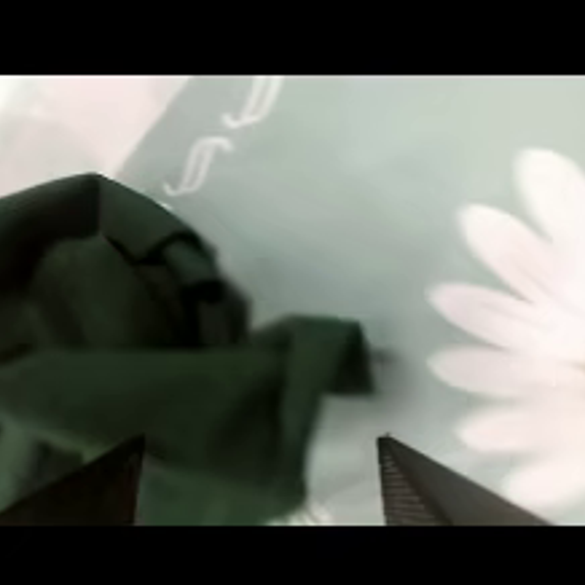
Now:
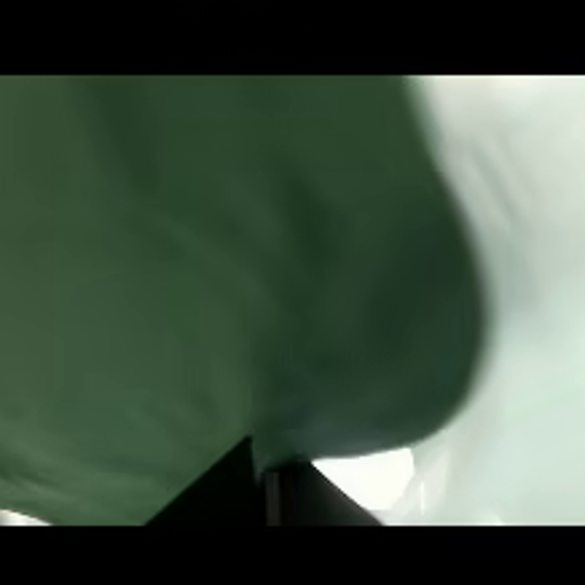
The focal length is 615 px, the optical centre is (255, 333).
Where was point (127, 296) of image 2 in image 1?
out of view
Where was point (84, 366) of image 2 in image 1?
out of view
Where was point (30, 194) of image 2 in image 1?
out of view
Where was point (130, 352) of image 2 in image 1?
out of view
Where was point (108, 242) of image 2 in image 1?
out of view
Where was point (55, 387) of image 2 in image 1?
out of view
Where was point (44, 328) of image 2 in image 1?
out of view
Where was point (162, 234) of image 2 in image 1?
out of view
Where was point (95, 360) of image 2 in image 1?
out of view
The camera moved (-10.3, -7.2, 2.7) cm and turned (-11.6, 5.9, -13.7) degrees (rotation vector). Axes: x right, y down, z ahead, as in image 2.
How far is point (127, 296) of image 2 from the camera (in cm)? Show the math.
In image 1: out of view, so can't triangulate
Depth by eye ≈ 21.4 cm
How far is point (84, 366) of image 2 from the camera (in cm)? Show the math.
In image 1: out of view, so can't triangulate
Depth by eye ≈ 23.9 cm
